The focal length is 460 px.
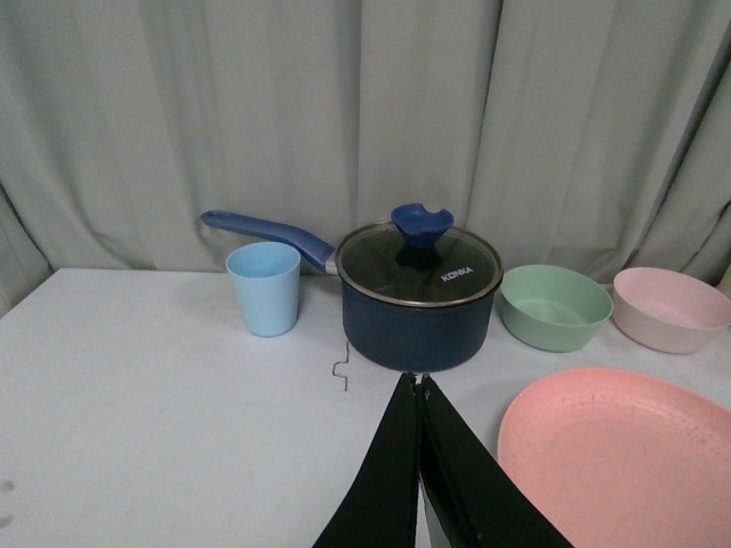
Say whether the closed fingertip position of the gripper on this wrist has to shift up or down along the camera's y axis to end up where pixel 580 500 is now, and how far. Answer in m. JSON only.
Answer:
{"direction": "down", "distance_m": 0.143}

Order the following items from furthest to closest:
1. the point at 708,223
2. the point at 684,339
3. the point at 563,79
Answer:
the point at 708,223
the point at 684,339
the point at 563,79

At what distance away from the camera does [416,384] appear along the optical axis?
0.094 m

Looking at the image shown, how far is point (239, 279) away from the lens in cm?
45.2

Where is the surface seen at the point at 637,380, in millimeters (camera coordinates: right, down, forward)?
(247, 91, 410)

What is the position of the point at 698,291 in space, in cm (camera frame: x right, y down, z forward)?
(39.7, 1.3, 53.8)

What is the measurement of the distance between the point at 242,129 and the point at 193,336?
0.230 m

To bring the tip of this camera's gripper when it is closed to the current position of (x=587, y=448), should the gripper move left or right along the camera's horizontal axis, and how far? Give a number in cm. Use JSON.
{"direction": "right", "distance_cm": 17.7}

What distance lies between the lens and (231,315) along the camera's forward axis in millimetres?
538

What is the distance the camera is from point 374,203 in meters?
0.527

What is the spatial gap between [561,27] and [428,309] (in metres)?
0.282

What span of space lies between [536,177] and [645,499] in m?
0.323

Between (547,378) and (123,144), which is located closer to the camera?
(547,378)

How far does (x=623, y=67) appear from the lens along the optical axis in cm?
44.3

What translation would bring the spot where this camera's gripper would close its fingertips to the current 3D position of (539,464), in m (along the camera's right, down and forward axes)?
(0.131, 0.126, 0.262)

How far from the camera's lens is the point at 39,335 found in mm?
502

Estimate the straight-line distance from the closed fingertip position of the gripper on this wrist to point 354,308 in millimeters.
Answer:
350

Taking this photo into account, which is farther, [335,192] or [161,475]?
[335,192]

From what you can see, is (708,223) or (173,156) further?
(708,223)

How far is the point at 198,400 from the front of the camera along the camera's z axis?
42.8 cm

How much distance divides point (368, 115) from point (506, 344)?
28.6cm

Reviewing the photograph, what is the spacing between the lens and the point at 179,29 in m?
0.431

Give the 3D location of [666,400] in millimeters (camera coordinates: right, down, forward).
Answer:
(268, 106, 402)

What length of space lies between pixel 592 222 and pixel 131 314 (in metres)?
0.564

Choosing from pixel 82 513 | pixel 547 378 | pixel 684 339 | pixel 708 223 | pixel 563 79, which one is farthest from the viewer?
pixel 708 223

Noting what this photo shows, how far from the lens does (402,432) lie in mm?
79

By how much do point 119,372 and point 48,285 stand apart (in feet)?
0.738
